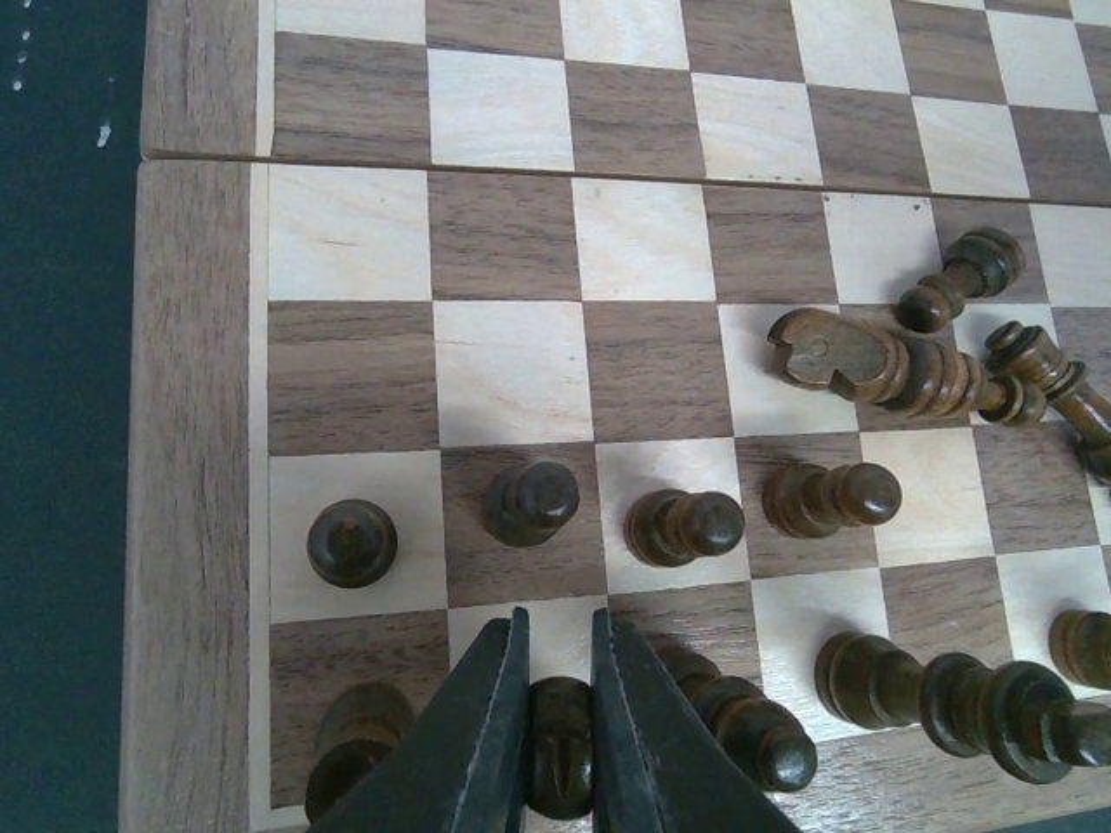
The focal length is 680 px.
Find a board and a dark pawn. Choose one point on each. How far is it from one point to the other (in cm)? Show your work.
Board: at (391, 320), depth ≈ 13.2 cm
Dark pawn: at (353, 537), depth ≈ 11.3 cm
Gap in the image plane ≈ 3.9 cm
Depth gap = 13.2 - 11.3 = 1.9 cm
Straight-line distance = sqrt(gap in the image plane^2 + depth gap^2) = sqrt(3.9^2 + 1.9^2) = 4.3 cm
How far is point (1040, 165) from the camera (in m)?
0.178
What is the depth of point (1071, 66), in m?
0.189
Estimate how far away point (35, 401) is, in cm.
13.7
